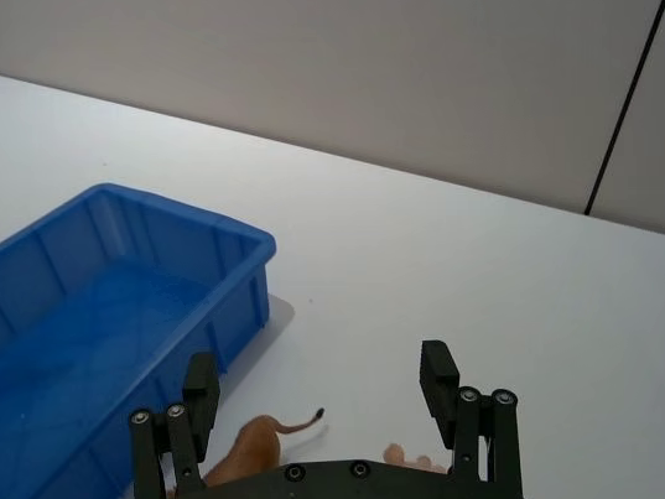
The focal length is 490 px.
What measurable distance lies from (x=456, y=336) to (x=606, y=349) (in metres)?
0.10

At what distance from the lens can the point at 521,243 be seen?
0.44m

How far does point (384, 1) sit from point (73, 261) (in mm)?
358

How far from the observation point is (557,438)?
29.7 centimetres

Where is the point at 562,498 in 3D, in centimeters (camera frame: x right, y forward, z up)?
(12.3, 27.0, -13.3)

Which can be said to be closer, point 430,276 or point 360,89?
point 430,276

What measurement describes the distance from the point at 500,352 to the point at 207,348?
200 millimetres

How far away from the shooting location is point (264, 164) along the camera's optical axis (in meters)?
0.55

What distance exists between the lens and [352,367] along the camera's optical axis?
0.34m

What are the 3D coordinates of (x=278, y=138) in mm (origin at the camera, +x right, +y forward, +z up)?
(-68, 605, 140)

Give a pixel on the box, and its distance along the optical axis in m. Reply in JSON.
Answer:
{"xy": [235, 244], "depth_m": 0.346}

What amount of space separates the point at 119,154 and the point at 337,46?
29.5 centimetres

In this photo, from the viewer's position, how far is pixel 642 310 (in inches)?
14.61

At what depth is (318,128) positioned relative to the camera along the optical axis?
0.57 meters

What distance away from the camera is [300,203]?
1.618 feet

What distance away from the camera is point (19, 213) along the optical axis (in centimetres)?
48.8

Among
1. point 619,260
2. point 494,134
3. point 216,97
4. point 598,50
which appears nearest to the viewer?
point 598,50

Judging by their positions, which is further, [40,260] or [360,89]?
[360,89]
